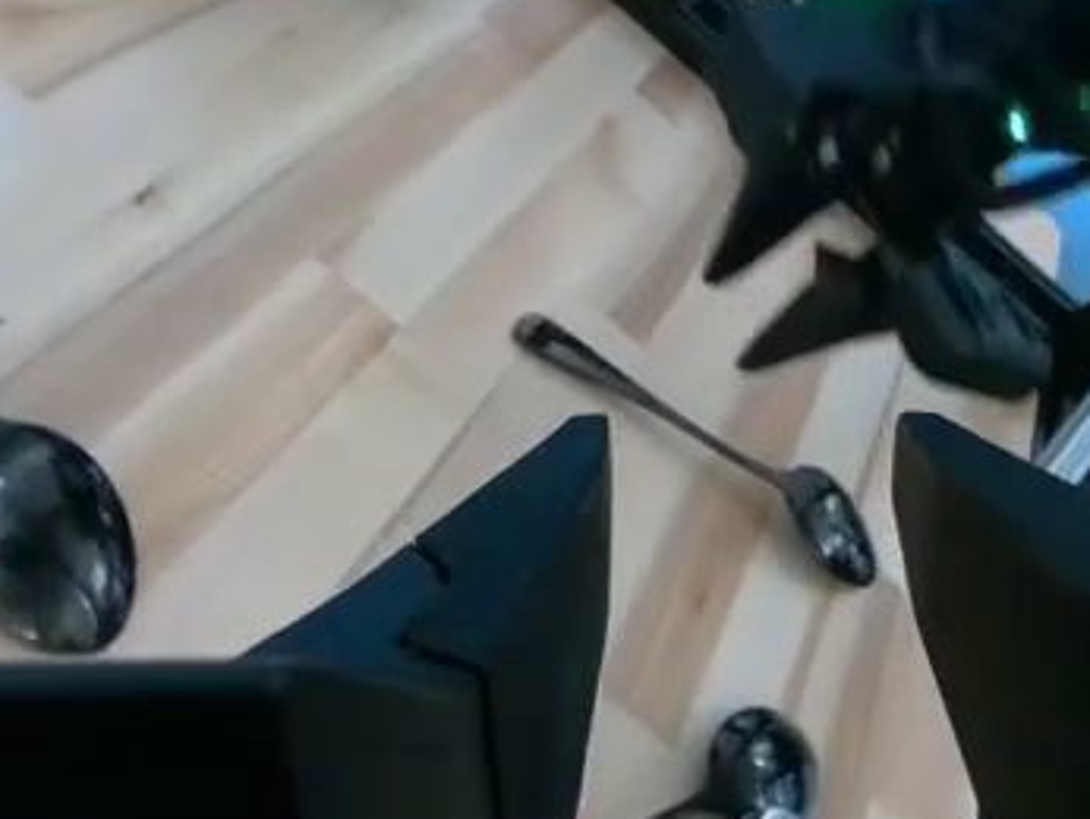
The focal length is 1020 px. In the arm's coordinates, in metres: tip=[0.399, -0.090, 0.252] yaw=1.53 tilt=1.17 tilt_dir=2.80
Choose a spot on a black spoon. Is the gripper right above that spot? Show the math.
Black spoon: pixel (817, 499)
Spot straight below the gripper: below the image
Error right in the image ≈ 0.231 m
Error up in the image ≈ 0.179 m
Image right, in the arm's axes = (cos(yaw), sin(yaw)) = (cos(1.53), sin(1.53)) = (0.041, 0.999)
Image up, in the arm's axes = (-sin(yaw), cos(yaw)) = (-0.999, 0.041)
Move = error right × image right + error up × image up = 0.231 × (0.041, 0.999) + 0.179 × (-0.999, 0.041) = (-0.169, 0.238) m
Goal = tip + move = (0.399, -0.090) + (-0.169, 0.238) = (0.230, 0.148) m
Length of the move = √((-0.169)² + 0.238²) = 0.292 m
Lined up (within 0.02 m)? 0.292 ≥ 0.02, so no
